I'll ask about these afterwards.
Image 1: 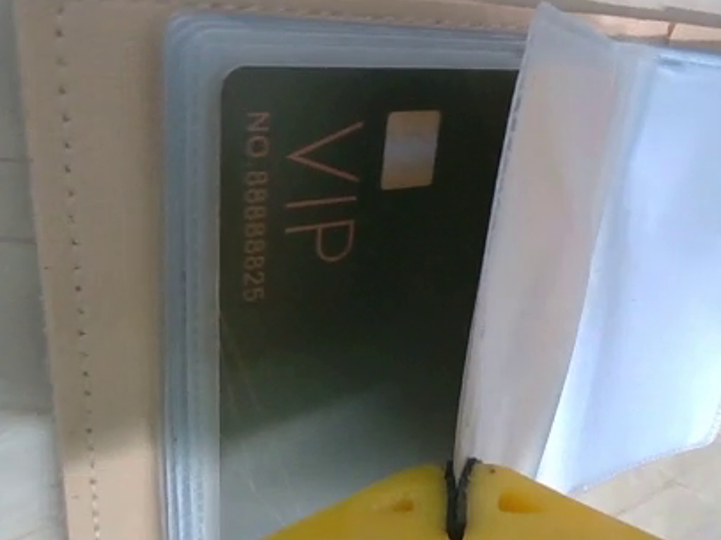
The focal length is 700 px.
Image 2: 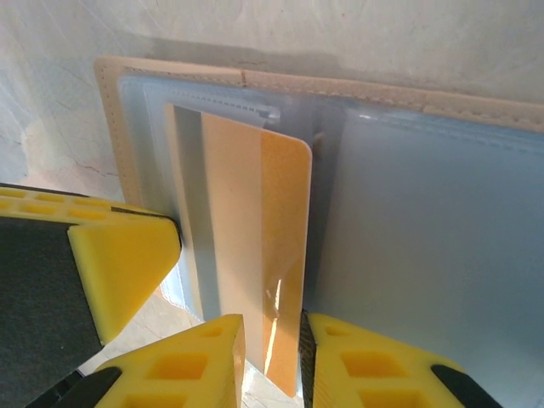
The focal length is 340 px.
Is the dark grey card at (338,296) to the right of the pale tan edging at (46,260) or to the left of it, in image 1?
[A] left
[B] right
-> B
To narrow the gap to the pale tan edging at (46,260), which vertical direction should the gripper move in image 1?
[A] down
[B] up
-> B
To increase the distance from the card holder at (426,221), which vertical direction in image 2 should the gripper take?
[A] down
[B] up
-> A
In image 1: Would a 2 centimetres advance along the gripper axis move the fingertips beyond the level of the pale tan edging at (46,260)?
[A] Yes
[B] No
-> A
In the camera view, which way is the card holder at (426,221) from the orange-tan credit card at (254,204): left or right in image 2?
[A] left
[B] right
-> B
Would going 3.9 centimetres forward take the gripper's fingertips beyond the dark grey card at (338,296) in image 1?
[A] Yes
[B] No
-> A
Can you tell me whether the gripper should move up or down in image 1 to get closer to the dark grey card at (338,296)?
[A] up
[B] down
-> A
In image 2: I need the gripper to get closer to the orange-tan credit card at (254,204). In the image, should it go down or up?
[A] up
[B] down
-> A
